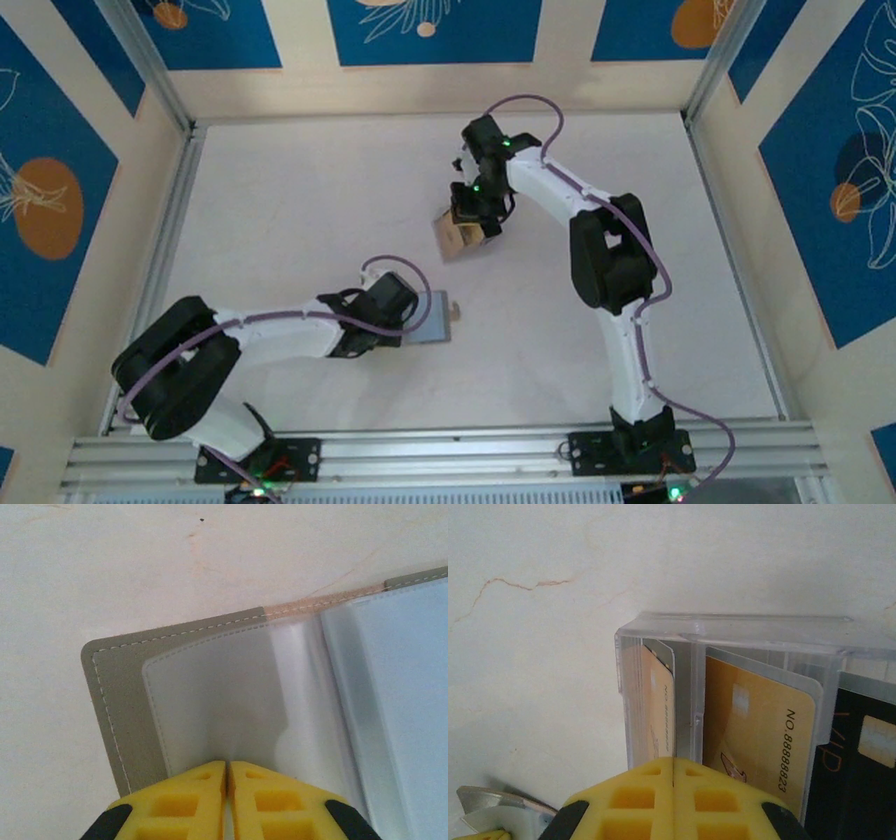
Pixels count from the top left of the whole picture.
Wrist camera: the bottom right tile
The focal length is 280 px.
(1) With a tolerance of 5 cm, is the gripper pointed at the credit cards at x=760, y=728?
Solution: yes
